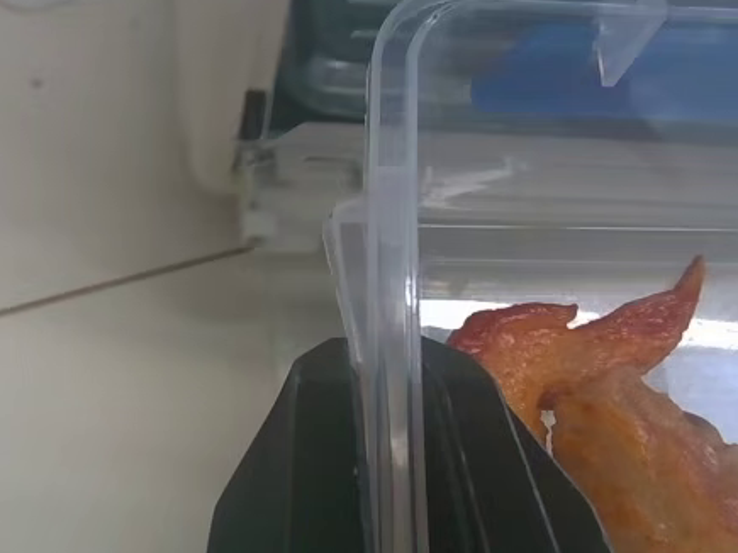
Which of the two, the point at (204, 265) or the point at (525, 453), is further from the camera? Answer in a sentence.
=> It's the point at (204, 265).
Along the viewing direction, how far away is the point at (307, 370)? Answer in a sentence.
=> Its depth is about 7.9 cm.
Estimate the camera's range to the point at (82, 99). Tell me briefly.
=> About 22.3 cm from the camera.
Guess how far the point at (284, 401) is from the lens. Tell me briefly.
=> 7.5 cm, roughly.
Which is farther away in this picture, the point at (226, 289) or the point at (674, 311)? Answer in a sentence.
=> The point at (226, 289) is further away.
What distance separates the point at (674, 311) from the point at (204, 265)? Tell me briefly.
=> Looks like 12.9 cm.
